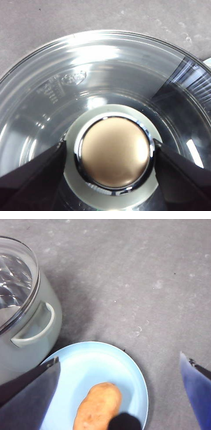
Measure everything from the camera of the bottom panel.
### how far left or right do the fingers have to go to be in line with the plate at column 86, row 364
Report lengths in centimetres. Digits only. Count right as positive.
-6.3

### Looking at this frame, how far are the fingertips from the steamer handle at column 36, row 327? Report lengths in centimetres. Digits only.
20.5

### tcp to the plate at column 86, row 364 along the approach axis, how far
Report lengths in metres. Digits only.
0.200

